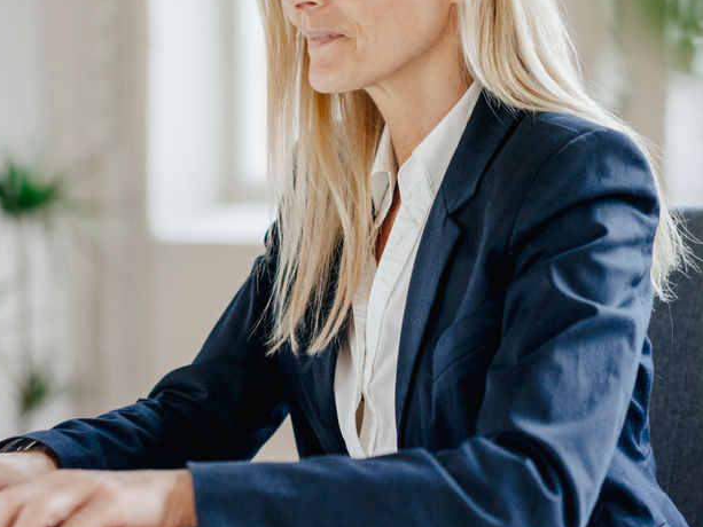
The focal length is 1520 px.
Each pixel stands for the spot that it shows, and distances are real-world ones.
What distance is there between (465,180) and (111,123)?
3037 mm

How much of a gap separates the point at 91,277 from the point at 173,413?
2942mm

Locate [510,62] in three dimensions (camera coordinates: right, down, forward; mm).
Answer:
(146, -184, 1388)

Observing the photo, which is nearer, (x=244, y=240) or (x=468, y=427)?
(x=468, y=427)

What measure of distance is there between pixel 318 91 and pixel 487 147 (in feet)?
0.89

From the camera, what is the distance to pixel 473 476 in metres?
0.96

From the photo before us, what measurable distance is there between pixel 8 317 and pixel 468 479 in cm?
398

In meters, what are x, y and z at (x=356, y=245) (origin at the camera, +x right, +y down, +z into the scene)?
(0.00, -0.02, 1.48)

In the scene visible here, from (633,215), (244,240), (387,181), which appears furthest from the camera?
(244,240)

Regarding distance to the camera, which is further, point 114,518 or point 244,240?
point 244,240

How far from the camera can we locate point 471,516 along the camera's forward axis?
935 millimetres

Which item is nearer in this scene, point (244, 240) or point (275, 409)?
point (275, 409)

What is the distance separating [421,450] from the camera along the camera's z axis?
967mm

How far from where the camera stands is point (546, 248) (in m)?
1.18

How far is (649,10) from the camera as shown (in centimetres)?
23

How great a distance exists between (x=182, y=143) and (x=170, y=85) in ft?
0.55

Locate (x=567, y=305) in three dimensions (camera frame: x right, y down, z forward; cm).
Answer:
(15, 3, 109)

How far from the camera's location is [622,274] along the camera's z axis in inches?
44.9

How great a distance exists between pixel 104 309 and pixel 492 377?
3.32 meters

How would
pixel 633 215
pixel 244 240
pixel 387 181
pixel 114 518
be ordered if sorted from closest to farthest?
pixel 114 518 → pixel 633 215 → pixel 387 181 → pixel 244 240

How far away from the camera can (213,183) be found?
428 centimetres

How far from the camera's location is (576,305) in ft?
3.57

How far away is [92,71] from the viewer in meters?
4.27
